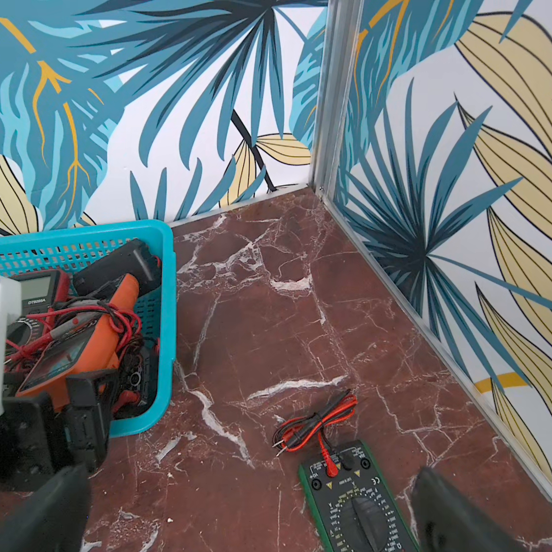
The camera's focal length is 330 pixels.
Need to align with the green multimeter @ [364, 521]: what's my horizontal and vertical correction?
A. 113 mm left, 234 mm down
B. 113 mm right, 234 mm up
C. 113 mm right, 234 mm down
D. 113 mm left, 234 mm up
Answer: C. 113 mm right, 234 mm down
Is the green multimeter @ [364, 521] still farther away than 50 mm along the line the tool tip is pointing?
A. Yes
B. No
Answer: A. Yes
